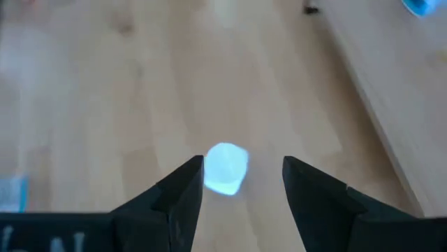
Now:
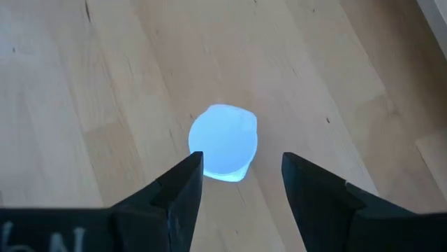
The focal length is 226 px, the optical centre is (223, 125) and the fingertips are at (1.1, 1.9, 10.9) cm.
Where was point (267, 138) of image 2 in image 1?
[256, 170]
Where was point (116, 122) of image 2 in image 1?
[148, 148]
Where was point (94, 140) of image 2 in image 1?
[130, 160]
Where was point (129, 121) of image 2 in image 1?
[157, 149]
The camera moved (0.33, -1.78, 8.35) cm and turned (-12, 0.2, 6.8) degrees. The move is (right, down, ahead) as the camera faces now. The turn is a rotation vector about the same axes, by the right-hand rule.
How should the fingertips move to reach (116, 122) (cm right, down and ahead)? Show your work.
Match in image 1: (148, 148)
Lens distortion: small
Corrected for the turn = (148, 148) rotated by (12, -0.2, -6.8) degrees = (148, 109)
Parallax in x = 148 - 116 = 32 px
Pixels from centre = 148 - 223 = -75 px
Depth = (focal length * move right - pixels from centre * move ahead) / parallax = (226 * 0.33 - (-75) * 8.35) / 32 = (74.58 - (-626.25)) / 32 = 700.83 / 32 = 21.9 cm
Right of the camera = (x - centre x) * depth / focal length = (116 - 223) * 21.9 / 226 = -10.4 cm
Down from the camera = (y - centre y) * depth / focal length = (122 - 125) * 21.9 / 226 = -0.3 cm
From the fingertips = (right, down, depth) - fingertips = (-10.4, -0.3, 21.9) - (1.1, 1.9, 10.9) = (-11.5, -2.2, 11.0) cm
Would closing now pinch that exact spot? no
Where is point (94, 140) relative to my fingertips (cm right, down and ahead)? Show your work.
Match in image 1: (130, 160)
Lens distortion: small
Corrected for the turn = (130, 160) rotated by (12, -0.2, -6.8) degrees = (132, 123)
Parallax in x = 132 - 94 = 38 px
Pixels from centre = 132 - 223 = -91 px
Depth = (focal length * move right - pixels from centre * move ahead) / parallax = (226 * 0.33 - (-91) * 8.35) / 38 = (74.58 - (-759.85)) / 38 = 834.43 / 38 = 22.0 cm
Right of the camera = (x - centre x) * depth / focal length = (94 - 223) * 22.0 / 226 = -12.6 cm
Down from the camera = (y - centre y) * depth / focal length = (140 - 125) * 22.0 / 226 = 1.5 cm
From the fingertips = (right, down, depth) - fingertips = (-12.6, 1.5, 22.0) - (1.1, 1.9, 10.9) = (-13.7, -0.4, 11.1) cm
Would closing now pinch that exact spot? no
